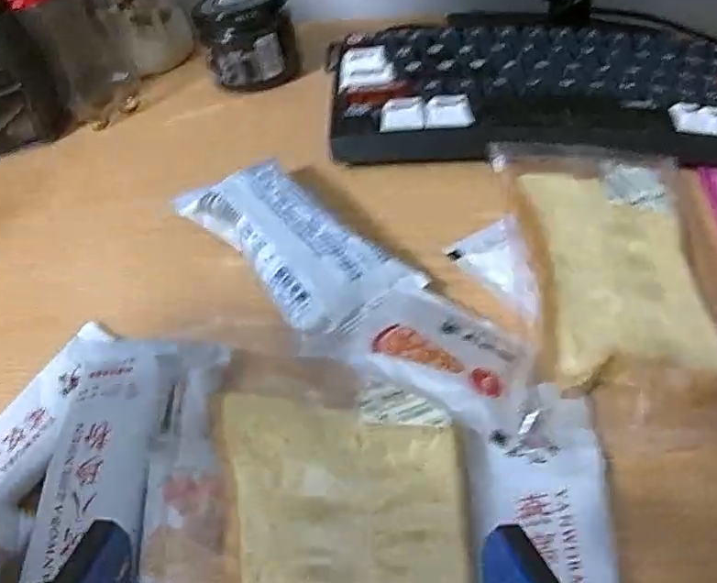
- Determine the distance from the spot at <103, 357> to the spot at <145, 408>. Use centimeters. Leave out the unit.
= 4.0
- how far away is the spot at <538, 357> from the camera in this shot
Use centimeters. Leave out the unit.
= 20.5
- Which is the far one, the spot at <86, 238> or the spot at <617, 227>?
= spot at <86, 238>
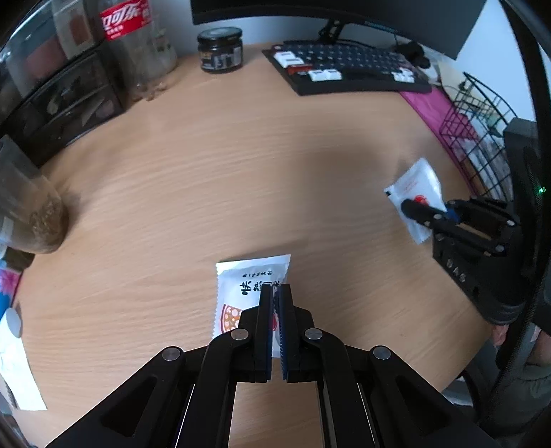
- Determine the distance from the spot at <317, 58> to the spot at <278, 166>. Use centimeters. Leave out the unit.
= 20.5
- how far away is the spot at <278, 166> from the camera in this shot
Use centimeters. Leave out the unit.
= 19.8
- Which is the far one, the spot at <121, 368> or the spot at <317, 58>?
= spot at <317, 58>
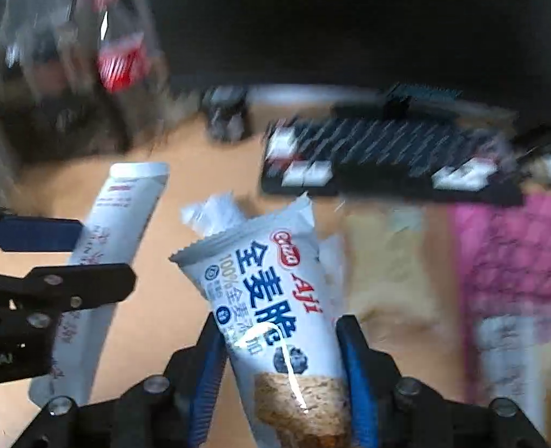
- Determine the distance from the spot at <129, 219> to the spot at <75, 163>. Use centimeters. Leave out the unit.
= 40.7
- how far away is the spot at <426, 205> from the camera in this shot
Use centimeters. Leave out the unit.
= 33.3
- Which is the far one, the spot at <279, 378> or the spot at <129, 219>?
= spot at <129, 219>
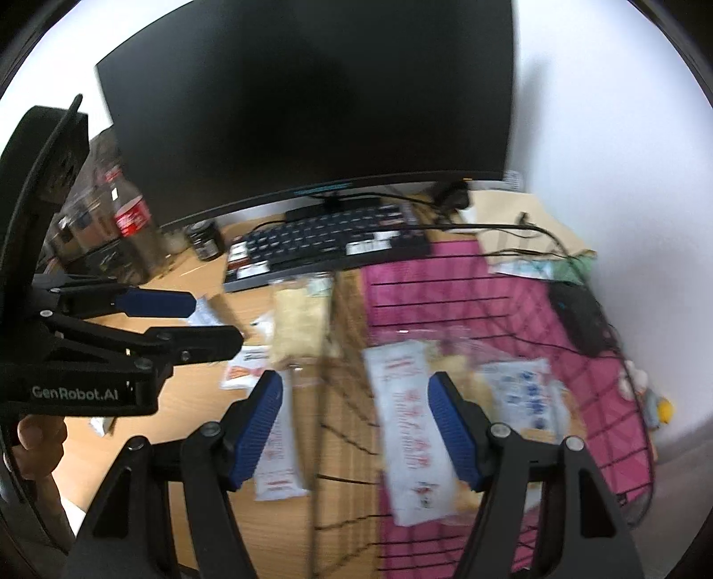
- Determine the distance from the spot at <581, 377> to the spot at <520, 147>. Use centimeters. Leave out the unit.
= 45.1
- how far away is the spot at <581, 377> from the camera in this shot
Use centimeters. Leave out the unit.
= 22.3
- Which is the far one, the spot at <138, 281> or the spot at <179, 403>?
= spot at <138, 281>
